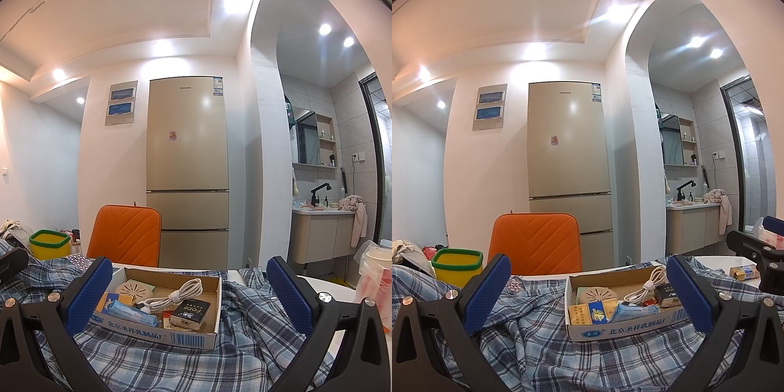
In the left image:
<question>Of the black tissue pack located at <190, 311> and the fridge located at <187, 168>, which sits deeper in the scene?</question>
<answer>The more distant is the fridge.</answer>
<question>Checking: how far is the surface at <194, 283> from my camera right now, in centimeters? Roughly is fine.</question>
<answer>Roughly 31 cm.</answer>
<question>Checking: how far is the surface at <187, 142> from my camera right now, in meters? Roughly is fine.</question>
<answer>Roughly 1.14 m.</answer>
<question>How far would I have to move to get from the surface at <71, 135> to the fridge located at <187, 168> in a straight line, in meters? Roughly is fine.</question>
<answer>I get 3.05 m.</answer>
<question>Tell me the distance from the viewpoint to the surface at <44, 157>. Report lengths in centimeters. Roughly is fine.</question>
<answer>Close to 221 cm.</answer>
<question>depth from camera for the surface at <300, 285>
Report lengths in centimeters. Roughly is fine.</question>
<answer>About 7 cm.</answer>
